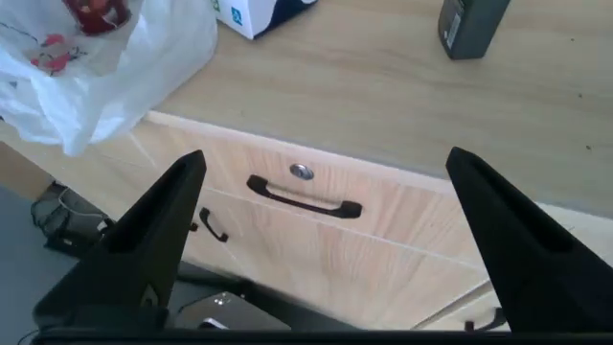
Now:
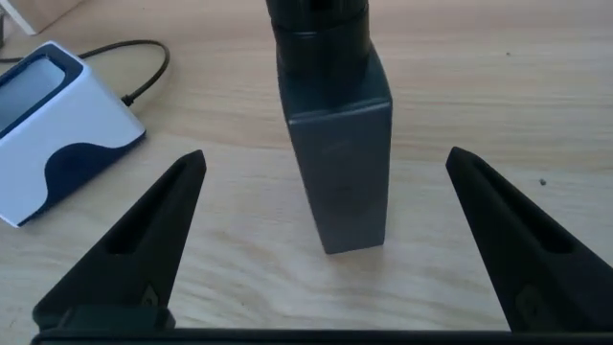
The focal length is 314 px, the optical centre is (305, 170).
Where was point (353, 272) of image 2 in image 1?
[466, 70]
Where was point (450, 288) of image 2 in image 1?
[517, 78]
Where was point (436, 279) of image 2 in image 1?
[510, 75]
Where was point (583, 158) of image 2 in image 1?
[596, 34]
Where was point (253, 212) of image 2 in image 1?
[401, 45]
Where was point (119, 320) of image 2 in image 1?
on the gripper
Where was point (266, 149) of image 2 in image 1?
[403, 17]
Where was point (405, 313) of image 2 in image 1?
[495, 85]
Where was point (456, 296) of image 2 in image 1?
[520, 81]
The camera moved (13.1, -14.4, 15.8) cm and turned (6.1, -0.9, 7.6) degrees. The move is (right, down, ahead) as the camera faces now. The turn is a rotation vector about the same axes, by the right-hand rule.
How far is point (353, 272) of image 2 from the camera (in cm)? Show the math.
Match in image 1: (466, 70)
Lens distortion: small
Without the rotation = (466, 70) rotated by (-6.1, 0.9, -7.6) degrees = (455, 85)
Disparity in y = 85 - 272 = -187 px
Pixels from centre = 85 - 170 = -85 px
Depth = (focal length × move down - pixels from centre × move ahead) / disparity = (314 × (-14.4) - (-85) × 15.8) / (-187) = (-4521.6 - (-1343)) / (-187) = -3178.6 / (-187) = 17.0 cm
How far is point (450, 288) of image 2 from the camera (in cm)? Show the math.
Match in image 1: (517, 78)
Lens distortion: small
Without the rotation = (517, 78) rotated by (-6.1, 0.9, -7.6) degrees = (506, 86)
Disparity in y = 86 - 288 = -202 px
Pixels from centre = 86 - 170 = -84 px
Depth = (focal length × move down - pixels from centre × move ahead) / disparity = (314 × (-14.4) - (-84) × 15.8) / (-202) = (-4521.6 - (-1327.2)) / (-202) = -3194.4 / (-202) = 15.8 cm
